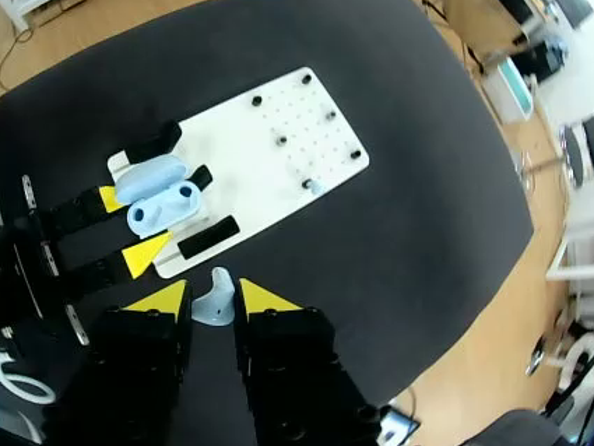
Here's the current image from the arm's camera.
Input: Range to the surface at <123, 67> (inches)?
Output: 12.0 in
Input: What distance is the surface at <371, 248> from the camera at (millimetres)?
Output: 382 mm
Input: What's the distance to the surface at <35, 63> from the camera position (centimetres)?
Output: 84.0 cm
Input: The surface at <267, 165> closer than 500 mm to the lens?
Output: yes
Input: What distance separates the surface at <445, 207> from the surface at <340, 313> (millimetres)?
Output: 229 mm
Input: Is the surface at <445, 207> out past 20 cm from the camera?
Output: yes
